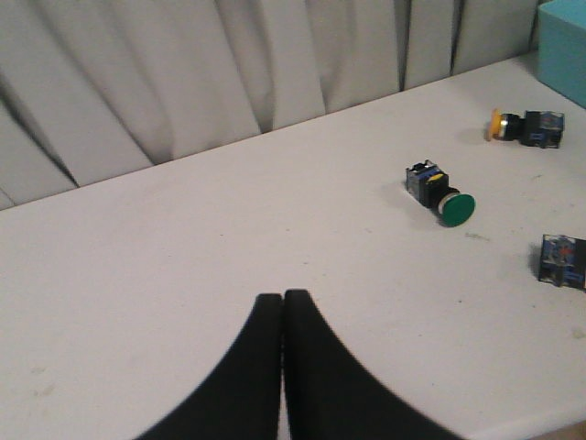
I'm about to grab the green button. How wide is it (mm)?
approx. 37 millimeters
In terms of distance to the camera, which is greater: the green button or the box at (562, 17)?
the box
